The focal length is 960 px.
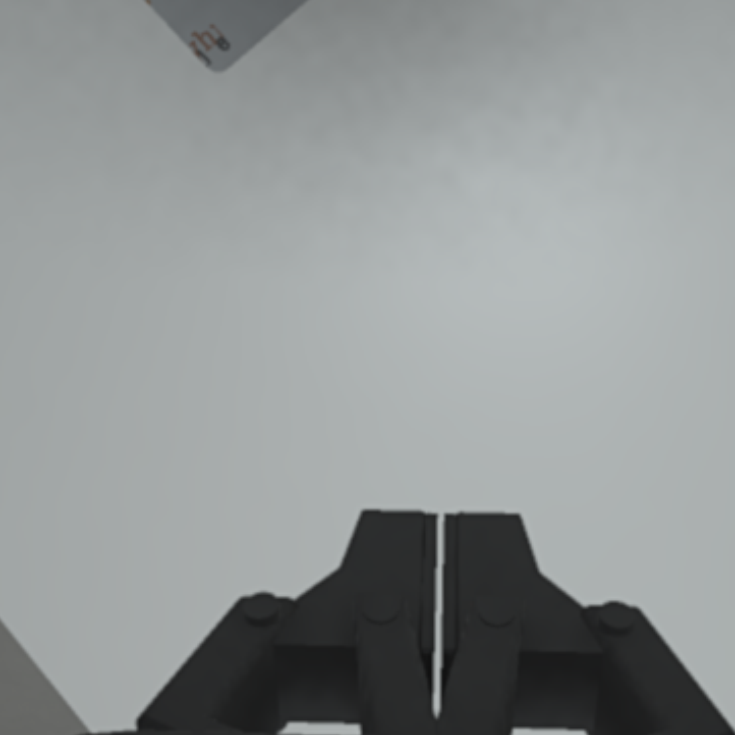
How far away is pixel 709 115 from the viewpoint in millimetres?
206

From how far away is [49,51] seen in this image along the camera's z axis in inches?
8.29

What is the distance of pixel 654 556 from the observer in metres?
0.282

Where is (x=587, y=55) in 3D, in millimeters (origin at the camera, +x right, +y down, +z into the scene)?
(47, -67, 201)

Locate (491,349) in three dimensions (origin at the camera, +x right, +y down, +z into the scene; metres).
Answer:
(0.032, -0.005, 0.245)

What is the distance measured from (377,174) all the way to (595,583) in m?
0.145

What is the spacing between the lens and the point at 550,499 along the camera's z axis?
273mm

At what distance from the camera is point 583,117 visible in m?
0.208

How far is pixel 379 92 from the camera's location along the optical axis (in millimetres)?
209

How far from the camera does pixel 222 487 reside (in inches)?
10.98

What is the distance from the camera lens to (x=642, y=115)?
0.679 feet

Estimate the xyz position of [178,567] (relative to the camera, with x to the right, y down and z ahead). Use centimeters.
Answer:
(-5.6, 5.9, 29.8)

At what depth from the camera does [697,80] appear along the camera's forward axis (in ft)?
0.661
